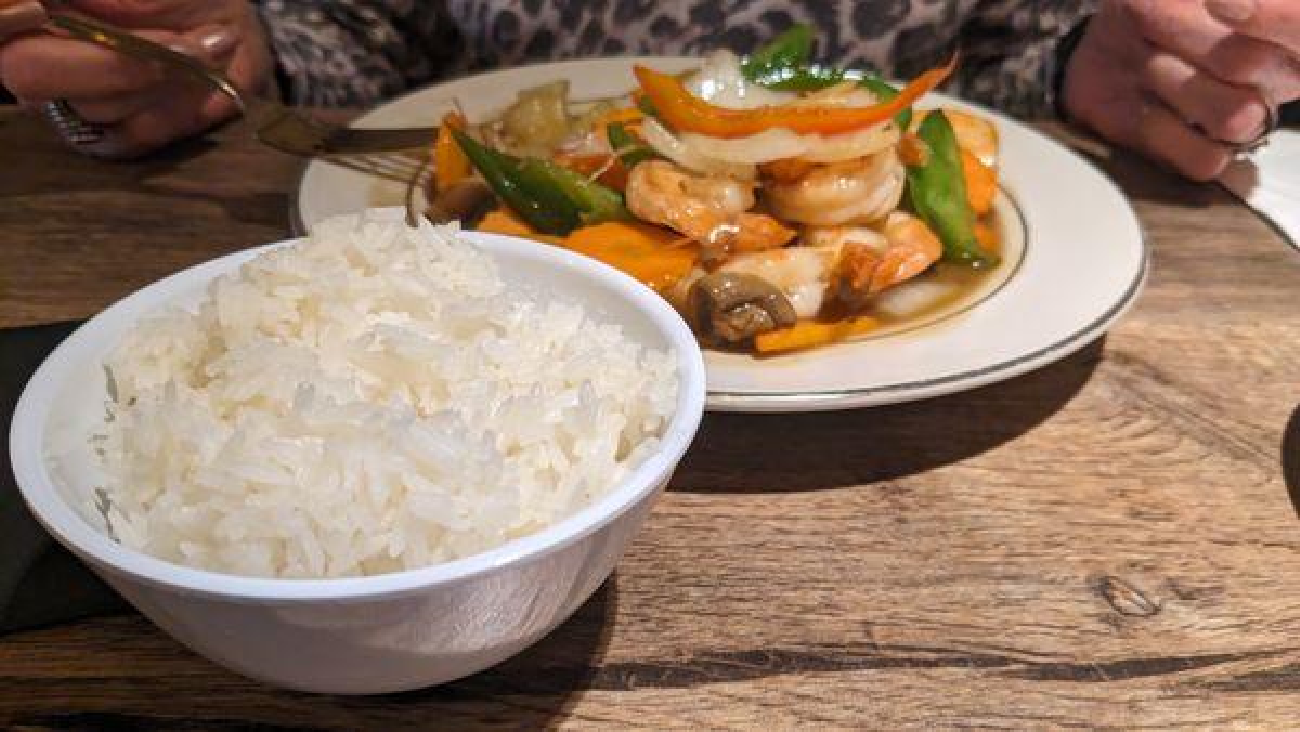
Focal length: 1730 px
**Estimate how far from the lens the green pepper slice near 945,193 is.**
approx. 538 mm

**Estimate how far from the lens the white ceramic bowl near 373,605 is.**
approx. 340 mm

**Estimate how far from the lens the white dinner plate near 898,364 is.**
approx. 460 mm

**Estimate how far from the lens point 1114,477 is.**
approx. 455 mm

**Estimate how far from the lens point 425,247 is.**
approx. 402 mm

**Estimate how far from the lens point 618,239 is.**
approx. 511 mm

